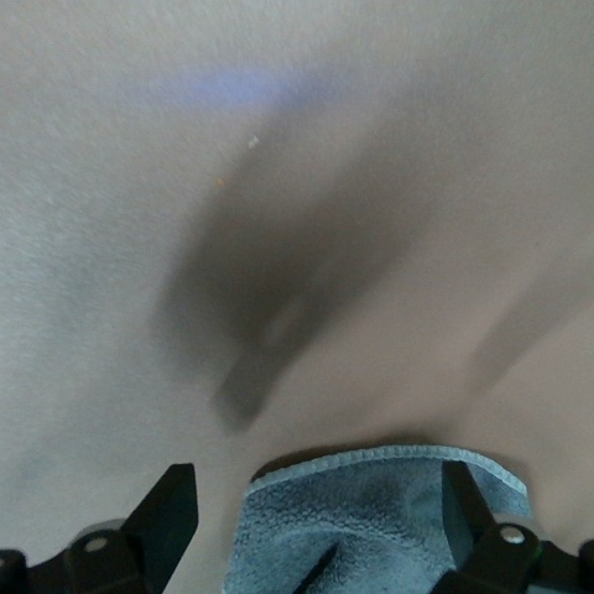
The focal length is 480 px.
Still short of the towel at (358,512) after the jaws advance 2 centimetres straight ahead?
No
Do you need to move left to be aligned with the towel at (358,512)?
No
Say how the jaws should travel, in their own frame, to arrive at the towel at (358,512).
1.3 centimetres right, 2.1 centimetres down, 1.0 centimetres forward
